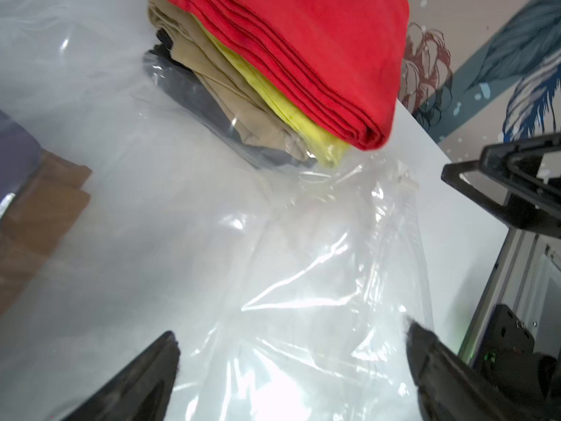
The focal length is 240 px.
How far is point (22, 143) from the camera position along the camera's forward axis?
0.679 ft

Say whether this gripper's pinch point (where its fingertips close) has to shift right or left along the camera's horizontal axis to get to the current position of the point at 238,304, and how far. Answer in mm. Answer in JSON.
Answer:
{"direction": "left", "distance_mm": 49}

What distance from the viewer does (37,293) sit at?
0.21 m

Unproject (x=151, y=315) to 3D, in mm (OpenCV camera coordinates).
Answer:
(-120, 92, 231)

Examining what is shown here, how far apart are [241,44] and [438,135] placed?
19.13 inches

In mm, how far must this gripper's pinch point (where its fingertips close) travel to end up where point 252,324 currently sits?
172

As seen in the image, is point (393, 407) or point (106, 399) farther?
point (393, 407)

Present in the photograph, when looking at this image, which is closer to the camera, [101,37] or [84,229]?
[84,229]

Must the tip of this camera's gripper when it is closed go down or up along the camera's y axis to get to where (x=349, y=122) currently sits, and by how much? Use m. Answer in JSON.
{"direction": "up", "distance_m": 0.136}

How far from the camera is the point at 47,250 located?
0.22 meters

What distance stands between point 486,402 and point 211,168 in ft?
0.97

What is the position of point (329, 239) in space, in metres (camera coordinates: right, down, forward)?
(0.067, 0.037, 0.315)

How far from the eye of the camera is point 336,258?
0.31 m

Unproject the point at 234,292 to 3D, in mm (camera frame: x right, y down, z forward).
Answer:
(-48, 82, 259)

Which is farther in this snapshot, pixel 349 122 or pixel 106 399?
pixel 349 122

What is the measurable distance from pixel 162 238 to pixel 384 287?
0.921ft

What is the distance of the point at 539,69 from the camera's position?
0.35 m

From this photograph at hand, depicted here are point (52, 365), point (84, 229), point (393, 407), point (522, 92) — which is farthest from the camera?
point (522, 92)

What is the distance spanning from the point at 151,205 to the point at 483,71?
1.872 ft

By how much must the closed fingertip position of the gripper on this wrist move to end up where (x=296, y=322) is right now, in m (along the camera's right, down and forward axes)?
(0.013, 0.069, 0.170)

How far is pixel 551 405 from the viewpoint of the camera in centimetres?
22.8

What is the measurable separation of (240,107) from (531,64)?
18.44 inches

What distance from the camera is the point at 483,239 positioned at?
407 millimetres

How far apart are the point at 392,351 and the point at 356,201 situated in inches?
7.41

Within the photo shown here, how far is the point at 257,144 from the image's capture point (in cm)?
30.4

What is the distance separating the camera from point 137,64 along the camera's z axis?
323 mm

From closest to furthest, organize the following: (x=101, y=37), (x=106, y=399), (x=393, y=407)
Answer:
1. (x=106, y=399)
2. (x=393, y=407)
3. (x=101, y=37)
